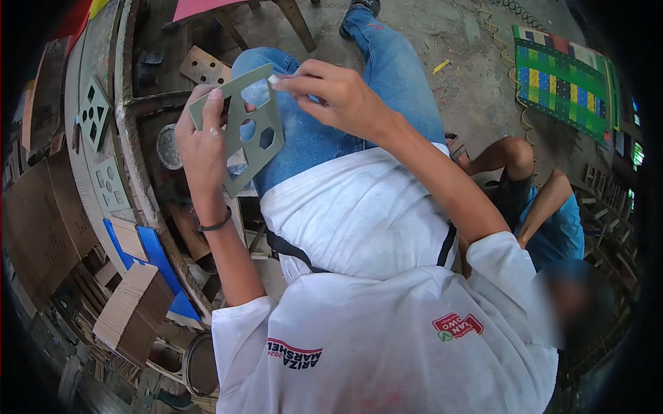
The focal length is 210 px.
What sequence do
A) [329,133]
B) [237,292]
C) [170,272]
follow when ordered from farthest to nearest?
1. [170,272]
2. [329,133]
3. [237,292]

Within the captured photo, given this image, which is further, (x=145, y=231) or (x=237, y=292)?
(x=145, y=231)

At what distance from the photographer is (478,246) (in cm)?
23.3

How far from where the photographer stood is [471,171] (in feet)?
2.46

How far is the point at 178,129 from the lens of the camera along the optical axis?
15.7 centimetres

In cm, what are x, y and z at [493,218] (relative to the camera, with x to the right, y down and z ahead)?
(22.0, 0.7, 21.8)

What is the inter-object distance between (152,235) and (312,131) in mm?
396

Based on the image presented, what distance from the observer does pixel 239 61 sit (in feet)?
0.98

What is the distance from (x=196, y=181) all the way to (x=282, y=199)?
5.77 inches

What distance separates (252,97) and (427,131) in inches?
11.47

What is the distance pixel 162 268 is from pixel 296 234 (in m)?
0.39

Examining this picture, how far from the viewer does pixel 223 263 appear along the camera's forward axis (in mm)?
248

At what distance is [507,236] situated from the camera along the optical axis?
8.04 inches

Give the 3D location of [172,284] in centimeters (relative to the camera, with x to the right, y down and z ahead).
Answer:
(-40.8, 18.9, 42.7)

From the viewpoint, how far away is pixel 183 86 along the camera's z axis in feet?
1.46

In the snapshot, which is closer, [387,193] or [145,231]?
[387,193]

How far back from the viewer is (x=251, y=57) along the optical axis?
28.8 centimetres

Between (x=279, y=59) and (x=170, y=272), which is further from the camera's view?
(x=170, y=272)

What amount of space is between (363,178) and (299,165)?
0.10 meters

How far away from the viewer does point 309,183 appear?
308 mm

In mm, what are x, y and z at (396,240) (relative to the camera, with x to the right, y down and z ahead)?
(96, 39, 284)

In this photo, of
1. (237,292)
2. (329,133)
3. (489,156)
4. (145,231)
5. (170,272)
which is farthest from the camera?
(489,156)

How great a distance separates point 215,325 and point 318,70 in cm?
37.7
